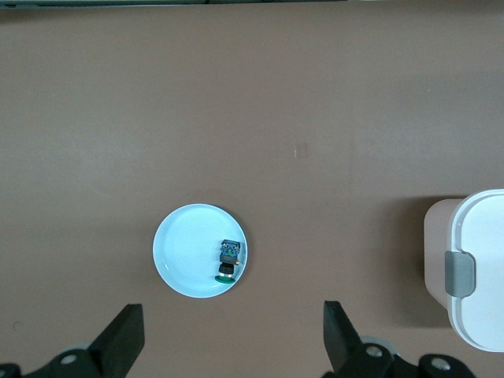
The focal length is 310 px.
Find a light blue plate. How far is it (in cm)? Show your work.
Location: (185, 252)
Edges: (153, 250), (247, 250)
Size in the image = 247 - 153 = 94 px
Actual size ≈ 18.4 cm
Distance = focal length · actual size / size in the image = 310 · 18.4 / 94 = 60.7 cm
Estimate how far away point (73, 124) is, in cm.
60.8
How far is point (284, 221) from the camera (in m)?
0.593
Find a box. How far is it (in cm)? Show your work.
Location: (480, 268)
Edges: (463, 199), (463, 339)
Size in the image = 339 - 199 = 140 px
Actual size ≈ 20.3 cm
Distance = focal length · actual size / size in the image = 310 · 20.3 / 140 = 45.0 cm
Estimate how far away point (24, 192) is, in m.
0.620
